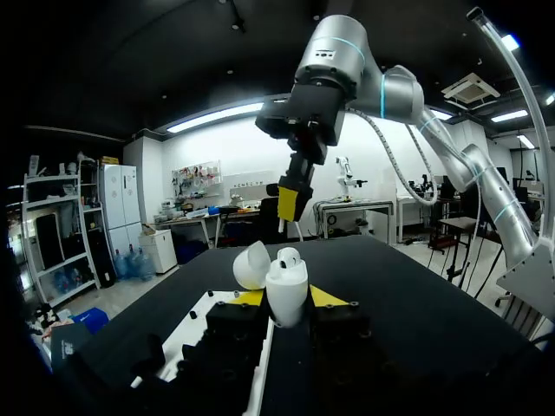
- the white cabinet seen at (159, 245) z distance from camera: 214.6 cm.
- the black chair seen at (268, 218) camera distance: 209.5 cm.
